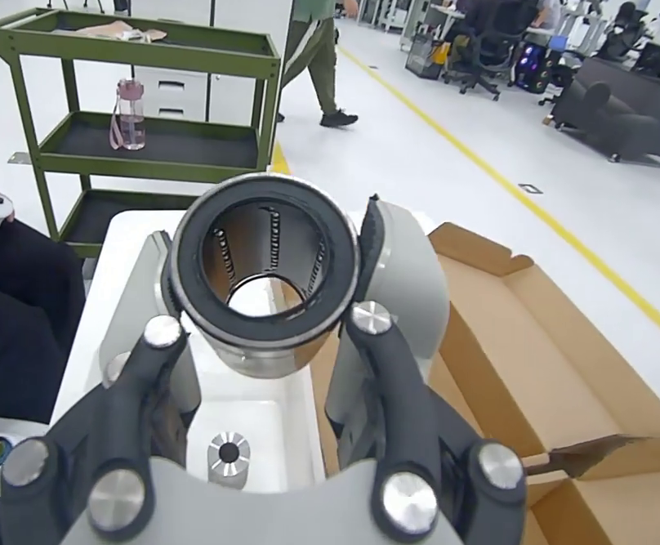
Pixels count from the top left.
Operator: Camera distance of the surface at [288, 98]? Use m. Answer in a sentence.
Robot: In camera coordinates, the surface at [288, 98] has a depth of 2.9 meters.
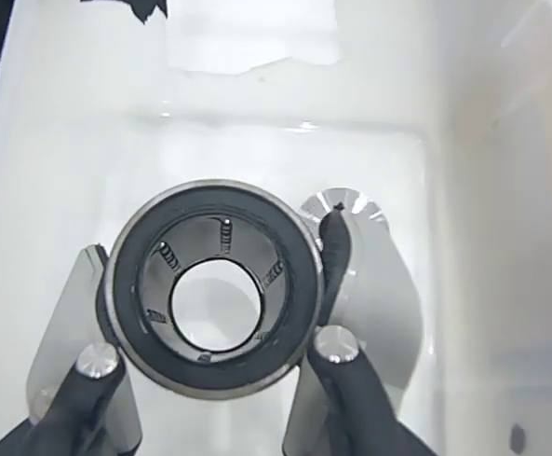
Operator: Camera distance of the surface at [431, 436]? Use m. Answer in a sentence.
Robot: In camera coordinates, the surface at [431, 436] has a depth of 0.2 meters.
